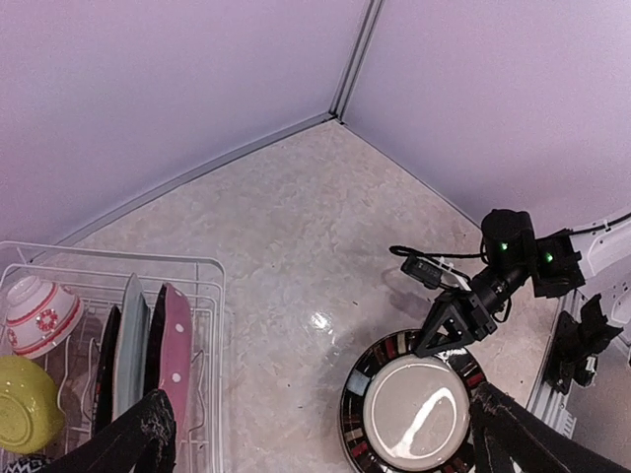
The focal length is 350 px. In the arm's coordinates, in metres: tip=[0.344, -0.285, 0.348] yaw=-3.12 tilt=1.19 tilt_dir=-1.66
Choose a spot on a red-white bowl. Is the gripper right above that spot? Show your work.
Red-white bowl: at (44, 310)
Going straight down, the gripper lands at: (250, 467)
Error right in the picture: about -0.241 m
Error up in the picture: about 0.109 m
Picture right, in the arm's axes = (cos(yaw), sin(yaw)) = (cos(-3.12), sin(-3.12)) = (-1.000, -0.022)
Picture up, in the arm's axes = (-sin(yaw), cos(yaw)) = (0.022, -1.000)
Move = error right * picture right + error up * picture up = -0.241 * (-1.000, -0.022) + 0.109 * (0.022, -1.000) = (0.243, -0.104) m
New position = tip + move = (0.344, -0.285) + (0.243, -0.104) = (0.587, -0.389) m
Length of the move = sqrt(0.243^2 + (-0.104)^2) = 0.264 m
Lined up (within 0.02 m)? 0.264 >= 0.02, so no
